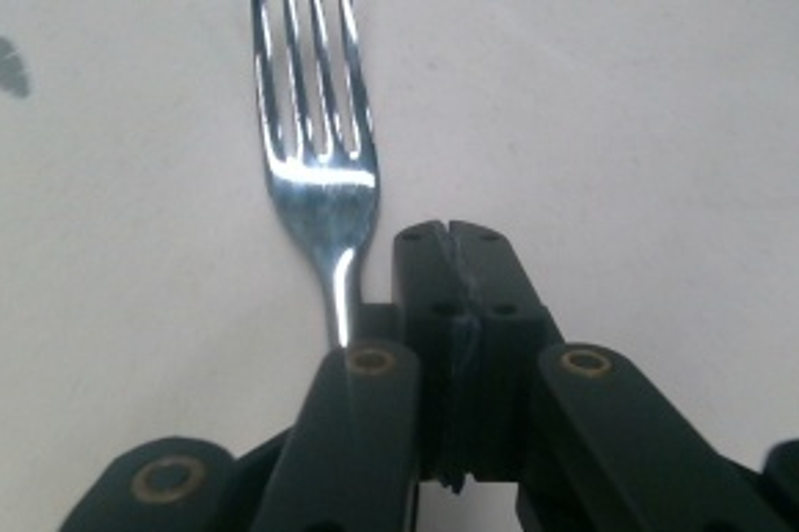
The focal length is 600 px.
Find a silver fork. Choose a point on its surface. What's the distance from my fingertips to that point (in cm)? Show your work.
Where the fingertips would meet: at (431, 305), depth ≈ 10.8 cm
Silver fork: at (320, 172), depth ≈ 12.8 cm
Ahead = object depth − fingertip depth = 12.8 − 10.8 = 2.0 cm
Right of the fingertips ≈ -2.3 cm
Down from the fingertips ≈ -2.9 cm
Total distance = √(ahead² + right² + down²) = √(2.0² + (-2.3)² + (-2.9)²) = 4.2 cm
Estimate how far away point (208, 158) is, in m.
0.126
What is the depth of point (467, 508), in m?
0.124
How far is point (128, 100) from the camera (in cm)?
12.5
